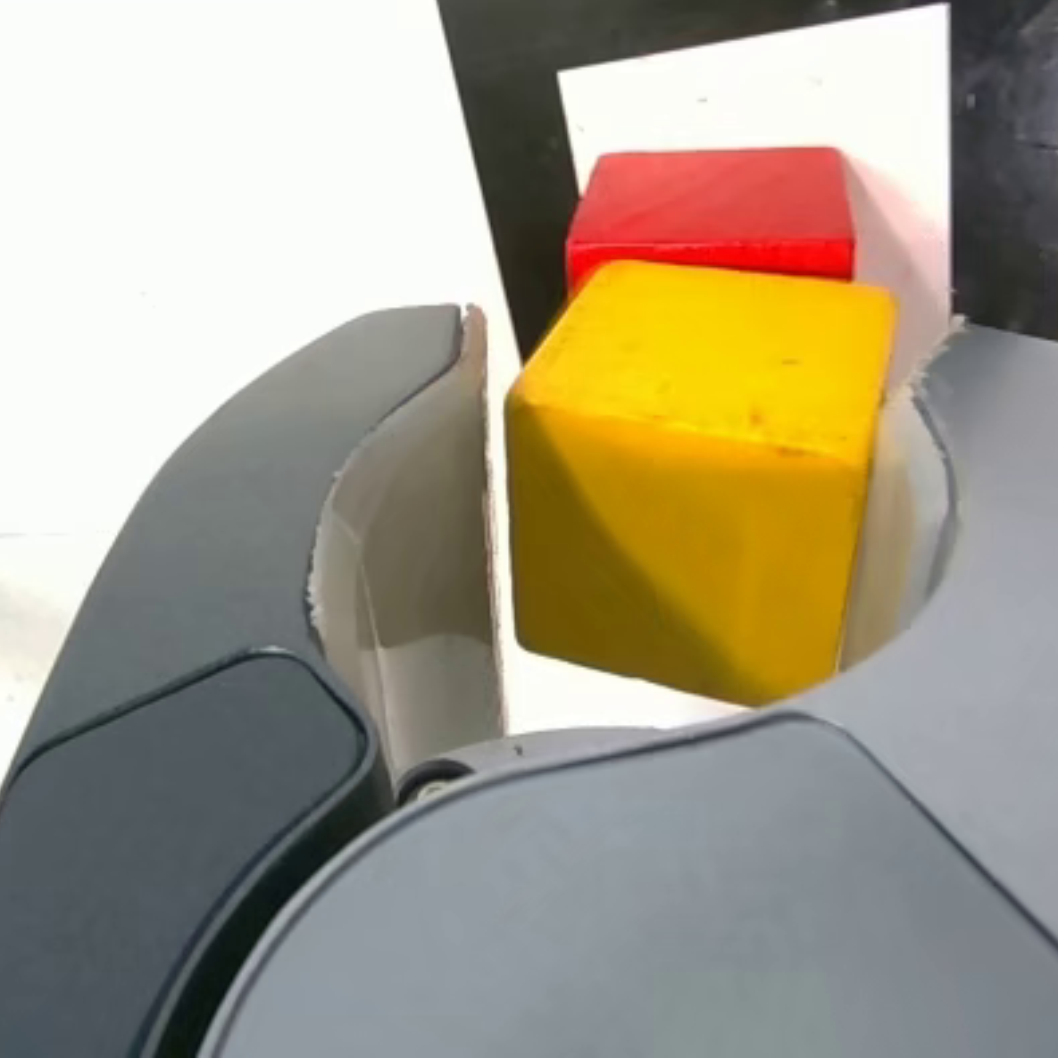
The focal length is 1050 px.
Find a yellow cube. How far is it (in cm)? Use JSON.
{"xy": [684, 480], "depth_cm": 11.0}
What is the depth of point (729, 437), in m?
0.107
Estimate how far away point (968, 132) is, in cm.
16.6
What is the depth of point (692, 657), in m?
0.118
